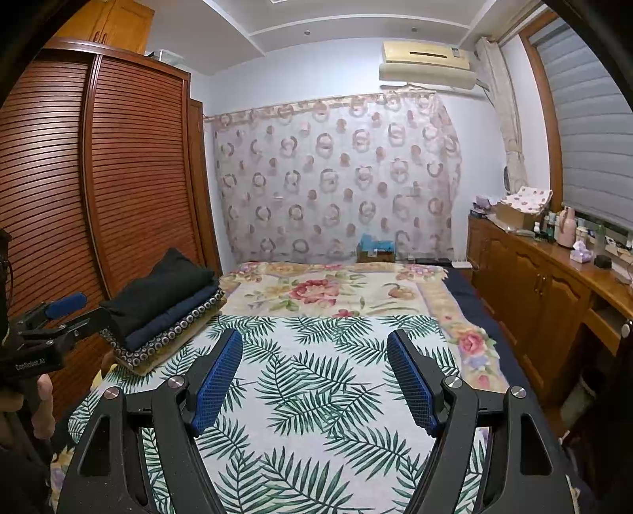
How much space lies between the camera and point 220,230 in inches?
90.26

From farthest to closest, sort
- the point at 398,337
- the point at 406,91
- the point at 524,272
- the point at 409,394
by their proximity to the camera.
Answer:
the point at 406,91
the point at 524,272
the point at 398,337
the point at 409,394

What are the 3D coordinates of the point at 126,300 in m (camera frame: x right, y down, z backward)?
(-0.365, 0.058, -0.379)

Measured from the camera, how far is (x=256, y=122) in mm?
1940

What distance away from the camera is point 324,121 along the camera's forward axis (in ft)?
6.125

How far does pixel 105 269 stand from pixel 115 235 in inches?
5.85

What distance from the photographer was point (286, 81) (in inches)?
69.97

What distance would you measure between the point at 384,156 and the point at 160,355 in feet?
6.787

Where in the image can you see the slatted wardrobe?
(52, 197)

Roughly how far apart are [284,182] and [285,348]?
1.946 m

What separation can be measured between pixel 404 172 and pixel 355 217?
586 millimetres

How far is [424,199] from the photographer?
1.910 m

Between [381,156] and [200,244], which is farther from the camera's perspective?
[381,156]

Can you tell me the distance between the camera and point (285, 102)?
1.852 meters

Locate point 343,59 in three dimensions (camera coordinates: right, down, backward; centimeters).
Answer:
(26.1, -189.3, -160.9)

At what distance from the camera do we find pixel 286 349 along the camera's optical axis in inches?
15.93

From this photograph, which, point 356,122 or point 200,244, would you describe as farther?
point 356,122

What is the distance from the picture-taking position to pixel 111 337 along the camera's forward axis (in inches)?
13.73
